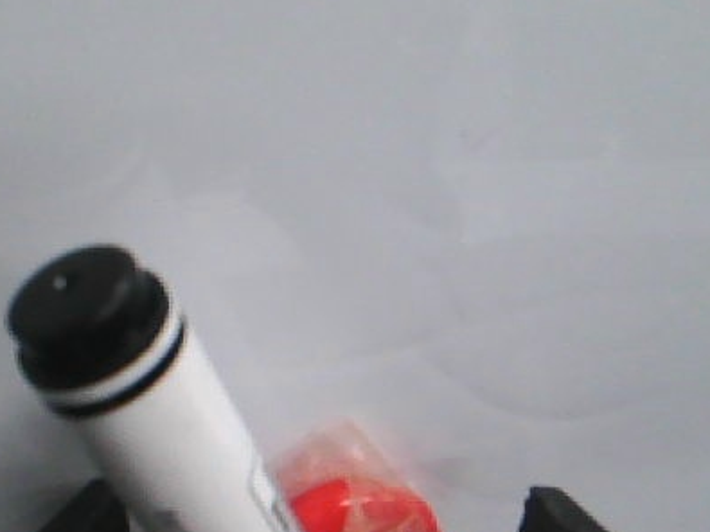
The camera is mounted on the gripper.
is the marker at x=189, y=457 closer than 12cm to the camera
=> Yes.
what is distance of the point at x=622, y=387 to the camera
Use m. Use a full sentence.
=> The estimated depth of the point at x=622, y=387 from the camera is 0.140m.
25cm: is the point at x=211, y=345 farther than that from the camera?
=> No.
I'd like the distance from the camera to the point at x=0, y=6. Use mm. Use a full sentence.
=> The z-distance from the camera to the point at x=0, y=6 is 91mm.
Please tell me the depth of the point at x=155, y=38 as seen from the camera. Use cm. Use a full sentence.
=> The point at x=155, y=38 lies at roughly 9.7cm from the camera.
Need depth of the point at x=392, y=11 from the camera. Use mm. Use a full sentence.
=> The camera sees the point at x=392, y=11 at a depth of 105mm.
